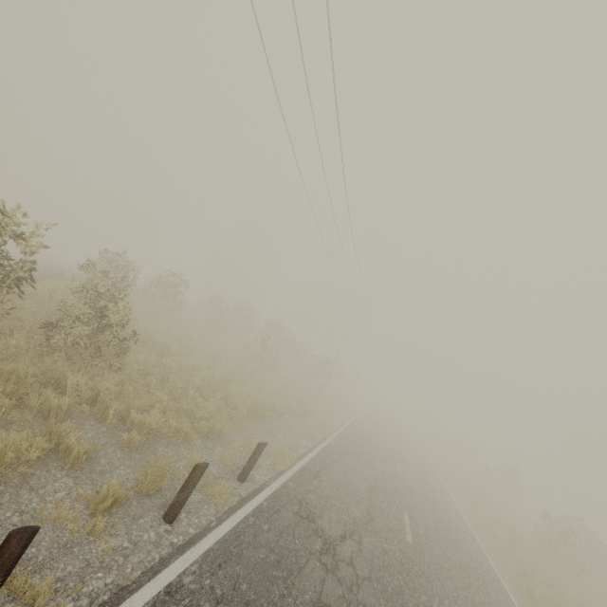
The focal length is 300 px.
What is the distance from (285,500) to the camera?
705cm

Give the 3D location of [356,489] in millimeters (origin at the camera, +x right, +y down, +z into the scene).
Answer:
(1734, 6141, 10000)

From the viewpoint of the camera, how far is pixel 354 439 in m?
17.0

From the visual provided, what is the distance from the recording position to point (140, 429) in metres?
6.57

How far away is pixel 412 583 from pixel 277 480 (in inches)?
143

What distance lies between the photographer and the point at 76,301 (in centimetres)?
765

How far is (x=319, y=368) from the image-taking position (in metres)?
27.8

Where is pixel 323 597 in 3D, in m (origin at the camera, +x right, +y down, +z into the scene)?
(0.33, 4.71, 4.86)

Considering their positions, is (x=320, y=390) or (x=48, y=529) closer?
(x=48, y=529)

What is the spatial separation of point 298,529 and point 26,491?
185 inches

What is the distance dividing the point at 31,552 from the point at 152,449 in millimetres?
2945

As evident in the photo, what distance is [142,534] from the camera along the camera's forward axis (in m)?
4.36

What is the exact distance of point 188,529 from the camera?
488 centimetres

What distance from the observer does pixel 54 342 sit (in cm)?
711

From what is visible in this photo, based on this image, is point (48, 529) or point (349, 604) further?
point (349, 604)

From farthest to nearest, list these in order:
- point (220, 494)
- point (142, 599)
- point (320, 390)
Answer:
point (320, 390) > point (220, 494) > point (142, 599)

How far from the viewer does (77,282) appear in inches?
390

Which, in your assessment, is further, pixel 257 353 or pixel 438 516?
pixel 257 353

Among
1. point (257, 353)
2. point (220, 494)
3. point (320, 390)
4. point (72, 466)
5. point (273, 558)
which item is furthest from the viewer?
point (320, 390)

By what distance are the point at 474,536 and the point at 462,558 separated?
178 inches
